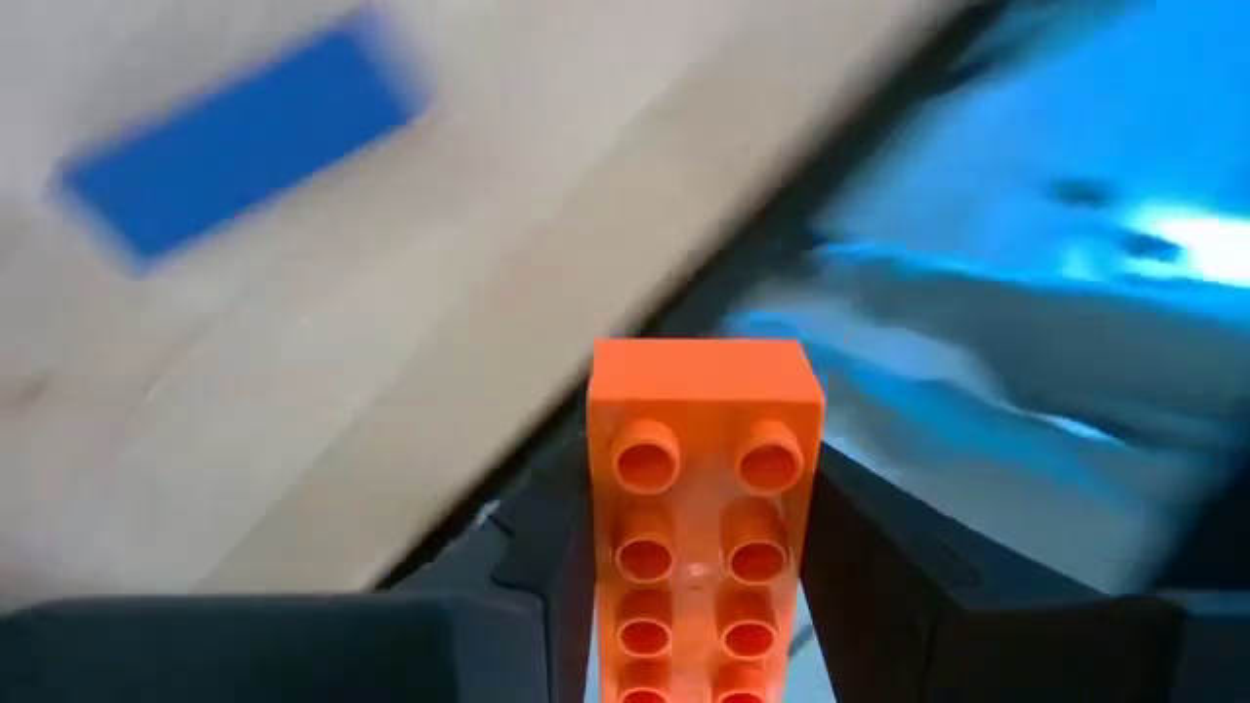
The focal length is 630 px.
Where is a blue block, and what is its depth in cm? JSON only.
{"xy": [176, 176], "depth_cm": 17.4}
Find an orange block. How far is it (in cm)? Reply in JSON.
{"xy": [706, 407], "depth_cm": 8.4}
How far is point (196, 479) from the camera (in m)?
0.216
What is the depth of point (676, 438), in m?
0.086
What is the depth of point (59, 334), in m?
0.179
